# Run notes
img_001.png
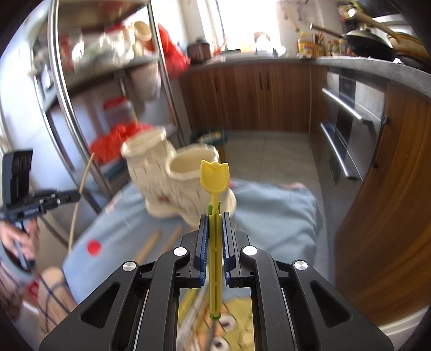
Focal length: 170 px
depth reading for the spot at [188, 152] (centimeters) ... 26
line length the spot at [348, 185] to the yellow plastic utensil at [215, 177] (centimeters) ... 64
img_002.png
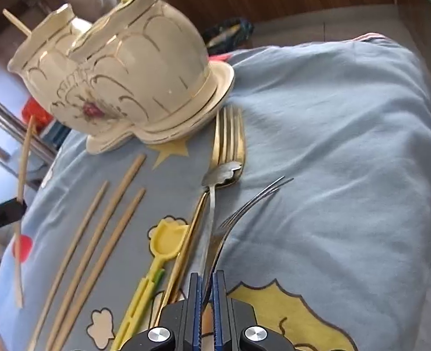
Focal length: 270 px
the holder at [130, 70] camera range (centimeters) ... 16
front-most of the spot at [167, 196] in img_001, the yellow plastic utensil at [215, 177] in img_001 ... yellow plastic utensil at [215, 177] in img_001
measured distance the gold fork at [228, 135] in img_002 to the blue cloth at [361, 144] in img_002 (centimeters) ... 9
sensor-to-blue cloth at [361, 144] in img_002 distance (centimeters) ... 14
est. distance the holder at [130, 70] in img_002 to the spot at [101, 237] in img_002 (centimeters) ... 13
